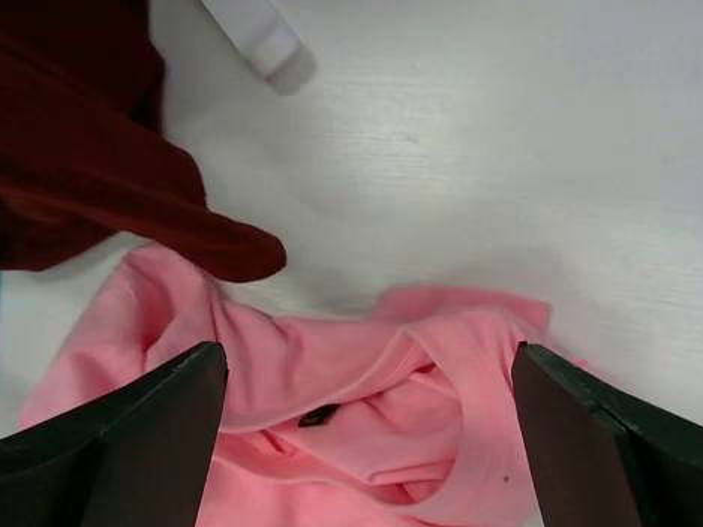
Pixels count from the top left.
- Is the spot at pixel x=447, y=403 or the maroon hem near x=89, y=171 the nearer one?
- the maroon hem near x=89, y=171
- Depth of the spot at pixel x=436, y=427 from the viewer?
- 10.6 inches
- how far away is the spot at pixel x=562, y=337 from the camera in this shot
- 11.8 inches
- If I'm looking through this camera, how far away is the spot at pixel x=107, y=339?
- 12.5 inches
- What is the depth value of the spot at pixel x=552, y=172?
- 11.9 inches
